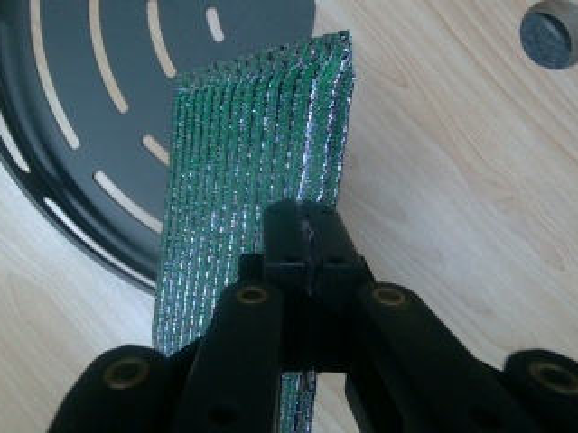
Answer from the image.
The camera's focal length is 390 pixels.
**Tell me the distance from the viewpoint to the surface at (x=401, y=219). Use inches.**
10.7 inches.

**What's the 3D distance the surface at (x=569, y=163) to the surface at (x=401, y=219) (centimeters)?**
12.3 centimeters.

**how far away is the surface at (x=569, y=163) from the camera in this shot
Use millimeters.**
282 millimeters.

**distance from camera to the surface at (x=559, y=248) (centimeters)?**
28.0 centimeters.

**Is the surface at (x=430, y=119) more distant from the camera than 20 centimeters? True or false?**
True.

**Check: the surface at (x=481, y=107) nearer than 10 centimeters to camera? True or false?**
False.

